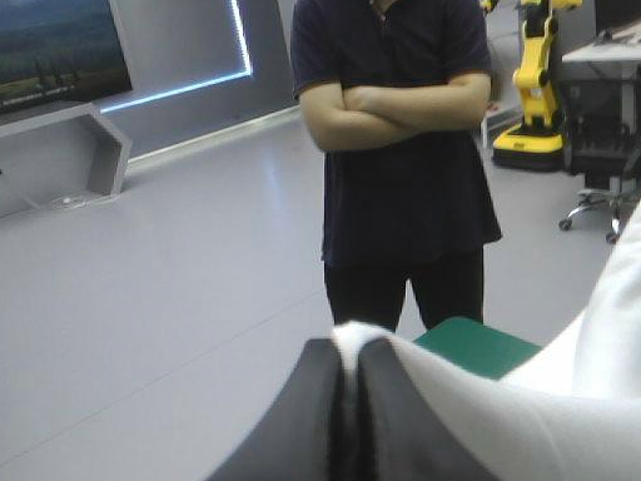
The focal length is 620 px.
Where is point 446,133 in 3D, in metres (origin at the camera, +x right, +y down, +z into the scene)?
(0.256, -0.219, 1.245)

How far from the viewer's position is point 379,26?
47.29 inches

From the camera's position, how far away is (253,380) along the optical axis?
2.47 metres

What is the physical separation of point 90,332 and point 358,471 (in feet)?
10.47

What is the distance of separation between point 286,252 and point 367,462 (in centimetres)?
340.1

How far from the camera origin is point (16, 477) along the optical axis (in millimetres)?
2222

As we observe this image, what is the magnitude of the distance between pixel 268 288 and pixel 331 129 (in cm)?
200.8

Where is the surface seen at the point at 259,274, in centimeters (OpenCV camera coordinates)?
(-32.0, 18.1, 329.4)

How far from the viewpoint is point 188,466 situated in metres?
2.10

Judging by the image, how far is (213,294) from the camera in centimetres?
318.9

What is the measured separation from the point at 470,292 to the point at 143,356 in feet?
5.83

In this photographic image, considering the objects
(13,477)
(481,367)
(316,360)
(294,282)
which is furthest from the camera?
(294,282)

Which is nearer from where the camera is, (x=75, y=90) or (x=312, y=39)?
(x=312, y=39)

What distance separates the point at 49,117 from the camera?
4.46 metres

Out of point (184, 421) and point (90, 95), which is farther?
point (90, 95)

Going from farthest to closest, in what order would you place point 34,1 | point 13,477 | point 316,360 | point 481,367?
point 34,1
point 13,477
point 481,367
point 316,360

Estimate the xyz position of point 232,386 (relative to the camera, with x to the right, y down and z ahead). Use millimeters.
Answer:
(-342, 567, 2455)

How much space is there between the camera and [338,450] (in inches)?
4.16

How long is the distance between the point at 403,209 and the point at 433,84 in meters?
0.27

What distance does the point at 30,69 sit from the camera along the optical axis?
4.40 metres

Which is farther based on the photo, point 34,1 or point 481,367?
point 34,1

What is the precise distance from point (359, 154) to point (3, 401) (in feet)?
7.06

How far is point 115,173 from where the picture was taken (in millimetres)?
4808
